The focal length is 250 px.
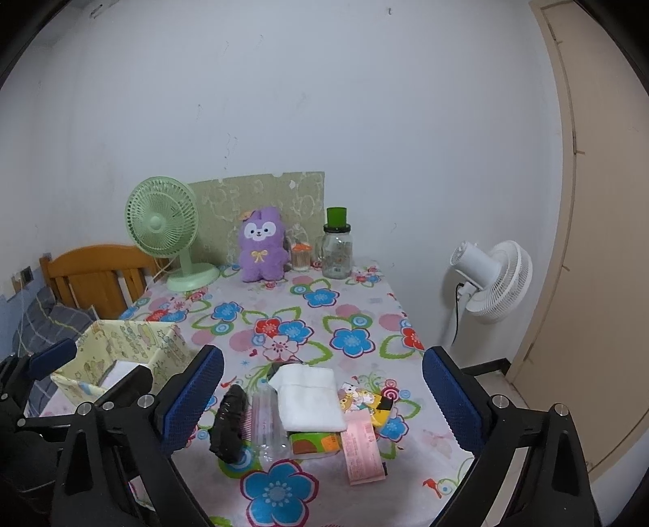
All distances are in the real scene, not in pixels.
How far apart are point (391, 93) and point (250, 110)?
1.402 feet

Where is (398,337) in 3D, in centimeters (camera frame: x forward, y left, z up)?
(44.1, -14.2, -11.0)

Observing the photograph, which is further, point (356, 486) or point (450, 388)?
point (356, 486)

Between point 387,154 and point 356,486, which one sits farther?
point 387,154

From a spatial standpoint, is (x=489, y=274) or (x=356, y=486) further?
(x=489, y=274)

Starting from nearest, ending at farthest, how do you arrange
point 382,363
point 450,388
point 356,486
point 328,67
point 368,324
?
1. point 450,388
2. point 356,486
3. point 382,363
4. point 368,324
5. point 328,67

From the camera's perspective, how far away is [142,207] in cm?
47.8

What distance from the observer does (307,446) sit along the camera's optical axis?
0.227m

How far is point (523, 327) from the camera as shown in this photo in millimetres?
1001

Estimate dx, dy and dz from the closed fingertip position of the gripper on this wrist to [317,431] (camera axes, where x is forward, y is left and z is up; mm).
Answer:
(112, 7, -135)

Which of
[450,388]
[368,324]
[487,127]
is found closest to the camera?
[450,388]

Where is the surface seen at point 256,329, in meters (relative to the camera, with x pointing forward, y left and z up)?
(0.468, 0.129, -0.101)

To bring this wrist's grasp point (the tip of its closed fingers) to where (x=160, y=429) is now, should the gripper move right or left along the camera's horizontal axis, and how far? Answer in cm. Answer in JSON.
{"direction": "left", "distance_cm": 5.2}

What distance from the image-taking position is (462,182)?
27.91 inches

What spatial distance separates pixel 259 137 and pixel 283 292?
1.506 ft

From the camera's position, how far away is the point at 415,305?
897 mm

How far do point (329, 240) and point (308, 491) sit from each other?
0.555 metres

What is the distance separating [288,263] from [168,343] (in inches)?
19.61

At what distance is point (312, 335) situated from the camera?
0.456 meters

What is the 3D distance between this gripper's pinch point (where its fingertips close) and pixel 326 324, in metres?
0.360

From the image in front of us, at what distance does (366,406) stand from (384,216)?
610 mm

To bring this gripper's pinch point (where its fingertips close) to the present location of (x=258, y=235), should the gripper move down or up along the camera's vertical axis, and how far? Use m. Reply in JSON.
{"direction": "up", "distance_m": 0.152}

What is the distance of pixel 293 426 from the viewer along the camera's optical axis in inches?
8.96

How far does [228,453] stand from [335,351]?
9.77 inches

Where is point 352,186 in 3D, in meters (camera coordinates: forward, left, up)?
(0.714, -0.091, 0.275)

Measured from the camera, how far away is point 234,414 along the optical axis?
0.845 ft

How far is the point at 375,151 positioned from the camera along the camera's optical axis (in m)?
0.670
